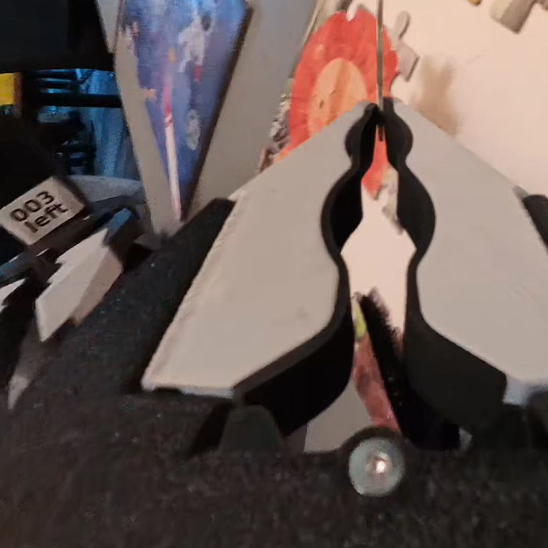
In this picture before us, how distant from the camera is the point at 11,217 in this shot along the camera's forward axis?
0.336 m

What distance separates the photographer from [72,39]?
1.001 m

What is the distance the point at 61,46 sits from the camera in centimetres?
110.8

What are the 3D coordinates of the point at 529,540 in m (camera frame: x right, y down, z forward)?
(0.025, 0.024, 0.049)

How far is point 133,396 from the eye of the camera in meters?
0.073

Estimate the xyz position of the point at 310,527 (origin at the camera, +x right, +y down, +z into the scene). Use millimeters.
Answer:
(5, 23, 55)

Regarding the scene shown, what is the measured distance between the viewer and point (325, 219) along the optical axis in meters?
0.090

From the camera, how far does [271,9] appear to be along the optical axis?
26.4cm

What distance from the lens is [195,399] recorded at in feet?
0.235

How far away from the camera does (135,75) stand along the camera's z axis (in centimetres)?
56.0

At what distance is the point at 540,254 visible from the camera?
0.250ft
